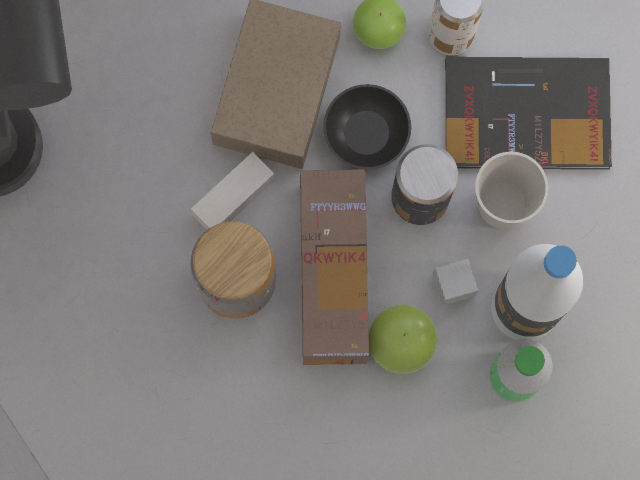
From the look of it, point [322, 399] is 2.14 m from the camera.
The vector from the jar at pixel [234, 269] to the bowl at pixel [367, 126] has a length of 0.27 m.
The estimated depth of the bowl at pixel [367, 126] from the camera is 2.20 m.
